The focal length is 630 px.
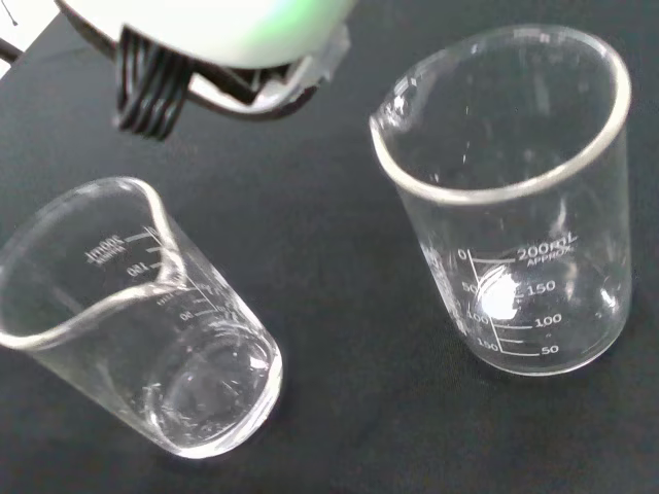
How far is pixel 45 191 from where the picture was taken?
1.428 ft

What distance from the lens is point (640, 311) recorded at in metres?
0.233

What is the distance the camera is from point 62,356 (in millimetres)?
196

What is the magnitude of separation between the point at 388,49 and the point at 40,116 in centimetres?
29.7

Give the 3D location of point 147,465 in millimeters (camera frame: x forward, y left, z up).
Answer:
(263, 77, -90)

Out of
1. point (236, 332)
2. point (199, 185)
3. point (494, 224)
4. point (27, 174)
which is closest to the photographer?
point (494, 224)

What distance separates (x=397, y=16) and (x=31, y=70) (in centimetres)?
36.1

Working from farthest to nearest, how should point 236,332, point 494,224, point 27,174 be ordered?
1. point 27,174
2. point 236,332
3. point 494,224

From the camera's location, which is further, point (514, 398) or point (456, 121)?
point (514, 398)

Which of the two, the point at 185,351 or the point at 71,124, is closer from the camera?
the point at 185,351

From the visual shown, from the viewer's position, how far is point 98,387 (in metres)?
0.212

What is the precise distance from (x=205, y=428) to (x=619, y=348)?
0.512 feet

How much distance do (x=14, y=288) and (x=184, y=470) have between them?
3.84 inches

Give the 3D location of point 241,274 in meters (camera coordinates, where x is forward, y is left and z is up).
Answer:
(0.317, 0.046, -0.013)

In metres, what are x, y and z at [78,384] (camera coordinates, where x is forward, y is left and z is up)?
(0.211, 0.084, -0.046)

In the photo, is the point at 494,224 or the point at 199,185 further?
the point at 199,185

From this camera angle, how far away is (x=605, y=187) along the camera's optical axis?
0.534 ft

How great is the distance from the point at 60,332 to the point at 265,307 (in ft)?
0.392

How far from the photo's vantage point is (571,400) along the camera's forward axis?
0.723 ft

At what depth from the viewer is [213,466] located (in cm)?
25.2

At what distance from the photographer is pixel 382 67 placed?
1.298 ft

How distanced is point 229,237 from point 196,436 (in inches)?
4.88

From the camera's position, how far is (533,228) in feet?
0.536
